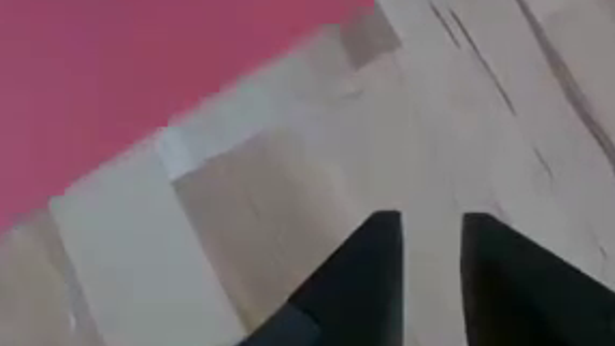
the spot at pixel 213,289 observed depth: 22.0 cm
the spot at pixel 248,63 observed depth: 23.2 cm
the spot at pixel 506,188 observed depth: 21.8 cm
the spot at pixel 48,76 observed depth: 23.6 cm
